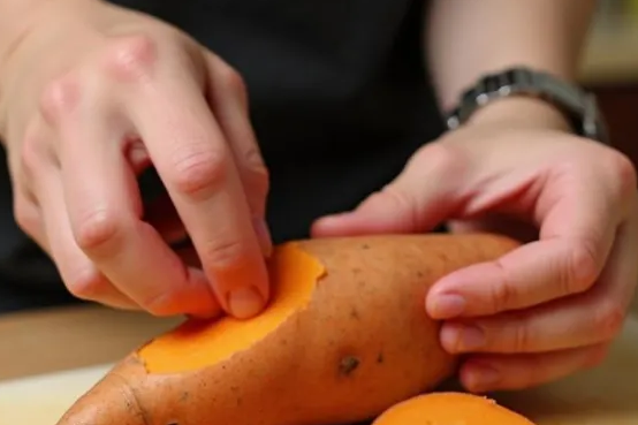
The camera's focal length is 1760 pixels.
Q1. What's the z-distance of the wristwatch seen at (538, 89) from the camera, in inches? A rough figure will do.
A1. 29

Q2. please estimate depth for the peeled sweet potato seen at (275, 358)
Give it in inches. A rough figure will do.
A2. 23

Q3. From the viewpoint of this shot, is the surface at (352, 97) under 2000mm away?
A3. yes

